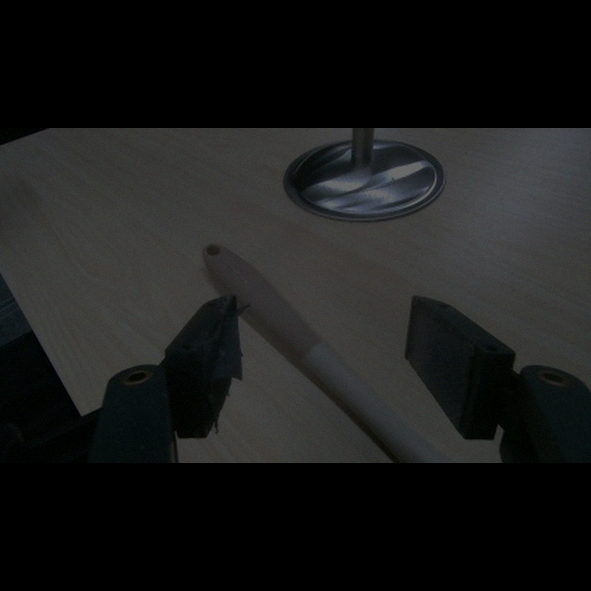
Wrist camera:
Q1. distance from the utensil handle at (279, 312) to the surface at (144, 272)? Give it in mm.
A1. About 117 millimeters, straight-line.

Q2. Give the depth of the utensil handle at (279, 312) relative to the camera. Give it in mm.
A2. Somewhere near 187 millimeters.

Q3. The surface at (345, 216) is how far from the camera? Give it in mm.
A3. I'd estimate 243 millimeters.

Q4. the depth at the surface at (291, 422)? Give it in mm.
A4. The surface at (291, 422) sits about 149 millimeters away.

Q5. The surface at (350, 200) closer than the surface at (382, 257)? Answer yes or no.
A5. no

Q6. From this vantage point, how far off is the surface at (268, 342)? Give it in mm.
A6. I'd say 179 millimeters.

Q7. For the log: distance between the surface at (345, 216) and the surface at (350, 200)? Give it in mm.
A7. Around 21 millimeters.

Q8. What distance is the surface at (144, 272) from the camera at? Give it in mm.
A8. I'd say 229 millimeters.

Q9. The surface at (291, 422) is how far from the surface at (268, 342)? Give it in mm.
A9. Approximately 49 millimeters.

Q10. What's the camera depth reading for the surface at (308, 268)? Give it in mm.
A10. Somewhere near 214 millimeters.

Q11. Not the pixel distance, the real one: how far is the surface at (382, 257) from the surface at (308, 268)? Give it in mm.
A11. That's roughly 53 millimeters.

